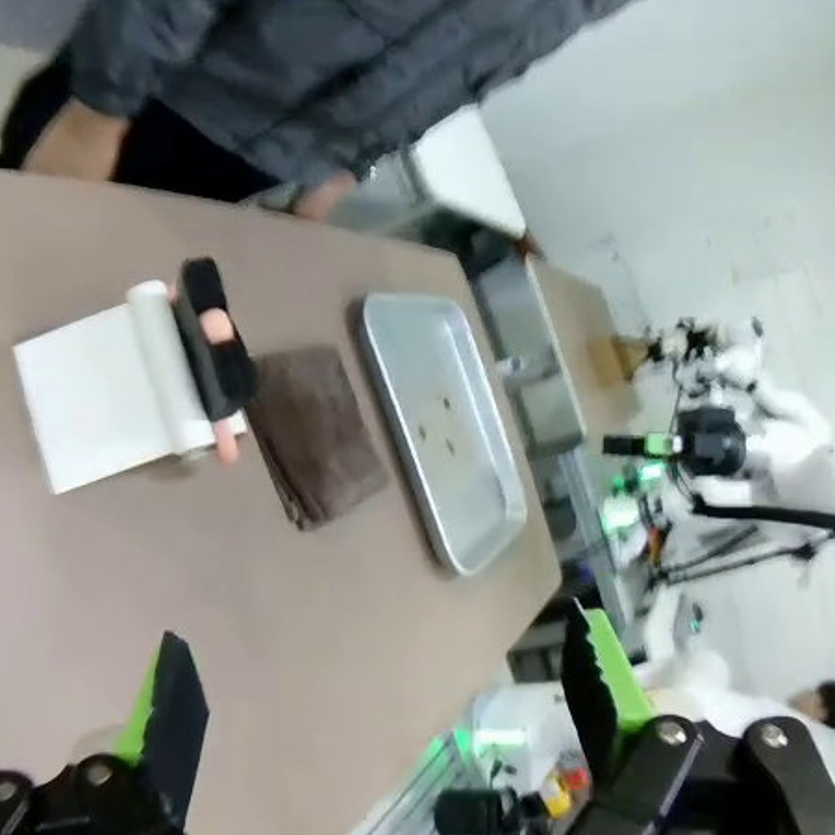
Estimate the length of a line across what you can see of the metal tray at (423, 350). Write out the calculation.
Actual size ≈ 37.4 cm
Opposite edges: (403, 294), (491, 559)
Size in pixels = √((491 - 403)² + (559 - 294)²) = 279 px
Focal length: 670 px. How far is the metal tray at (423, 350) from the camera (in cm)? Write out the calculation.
Depth = focal length × actual size / size in pixels = 670 × 37.4 / 279 = 89.8 cm
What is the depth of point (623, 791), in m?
0.080
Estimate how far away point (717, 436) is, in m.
0.727
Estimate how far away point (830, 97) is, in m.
2.968
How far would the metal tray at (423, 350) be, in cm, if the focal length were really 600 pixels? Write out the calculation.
Depth = focal length × actual size / size in pixels = 600 × 37.4 / 279 = 80.4 cm
